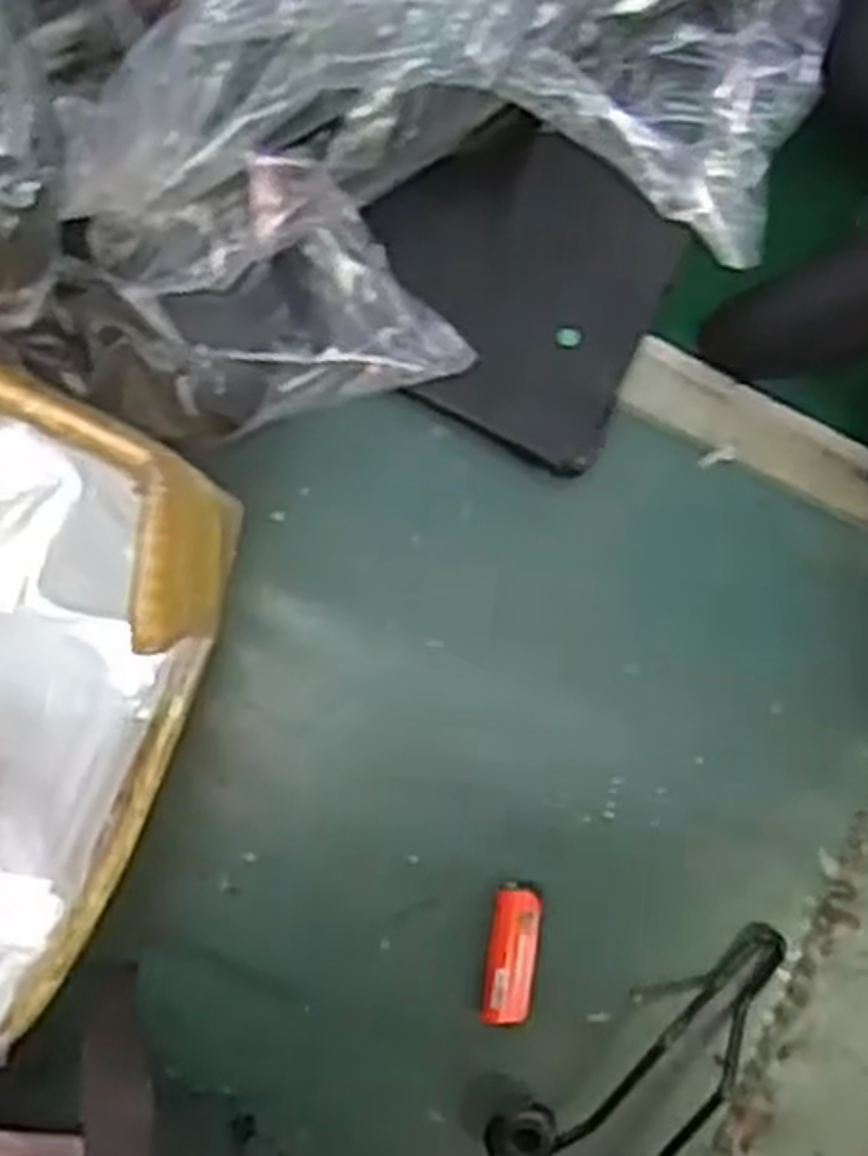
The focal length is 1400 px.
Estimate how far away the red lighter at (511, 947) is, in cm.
73.8
